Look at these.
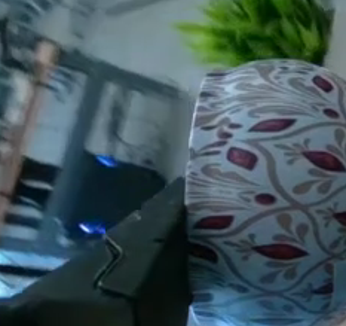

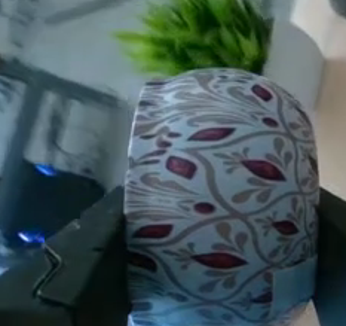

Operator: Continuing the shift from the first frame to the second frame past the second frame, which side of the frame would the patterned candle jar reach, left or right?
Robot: left
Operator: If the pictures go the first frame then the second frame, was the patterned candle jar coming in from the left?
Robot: no
